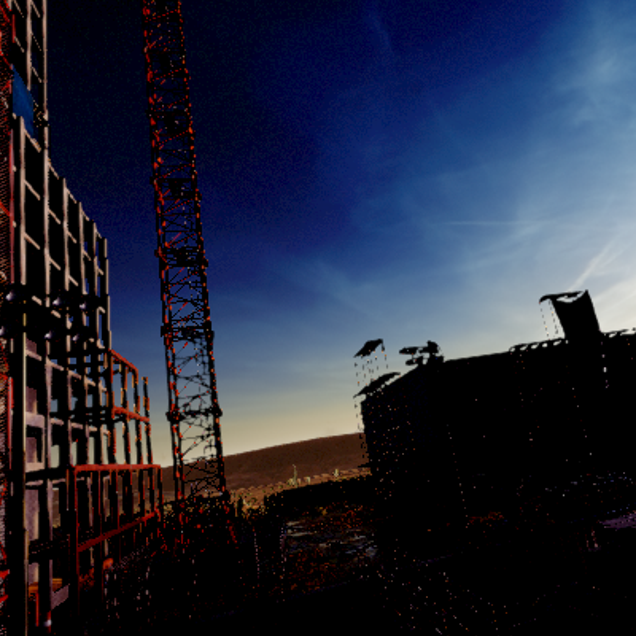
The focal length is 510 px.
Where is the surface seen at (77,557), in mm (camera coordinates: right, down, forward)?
(-11637, 11885, 27604)

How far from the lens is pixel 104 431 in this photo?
50191 mm

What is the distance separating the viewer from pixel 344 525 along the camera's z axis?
43.4 m

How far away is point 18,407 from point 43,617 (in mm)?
16347

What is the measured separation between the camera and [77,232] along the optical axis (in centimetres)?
4858

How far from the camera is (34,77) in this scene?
55.8 meters

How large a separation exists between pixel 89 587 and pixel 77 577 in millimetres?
12692

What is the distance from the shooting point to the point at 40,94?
56.3 m

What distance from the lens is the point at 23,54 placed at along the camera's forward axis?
52.8 m

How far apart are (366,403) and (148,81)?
42283 millimetres

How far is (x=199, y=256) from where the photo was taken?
109 feet

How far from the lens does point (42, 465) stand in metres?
35.4

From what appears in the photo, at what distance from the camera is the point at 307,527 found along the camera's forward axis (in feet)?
153

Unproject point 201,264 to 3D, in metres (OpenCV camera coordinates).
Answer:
(-6.96, -3.36, 33.15)

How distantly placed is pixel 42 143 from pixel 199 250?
1260 inches

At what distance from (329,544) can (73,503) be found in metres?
16.8

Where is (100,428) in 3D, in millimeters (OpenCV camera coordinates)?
(-18475, 9655, 48208)

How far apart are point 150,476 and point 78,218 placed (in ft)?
77.9
